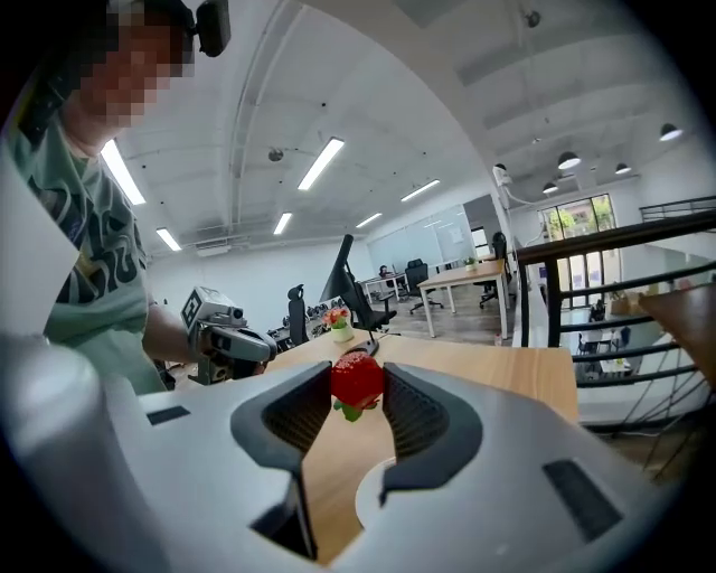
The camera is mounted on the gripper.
What distance separates the spot at 425,330 from the camera? Roughly is fine. about 8 ft
Give me the depth of the spot at 439,188. Roughly is fine. about 15 ft
The spot at 233,243 vs the spot at 421,237, which is nearer the lens? the spot at 233,243
Need to know how much deeper the spot at 361,233 is than the spot at 464,139. Roughly is fine. about 11 ft
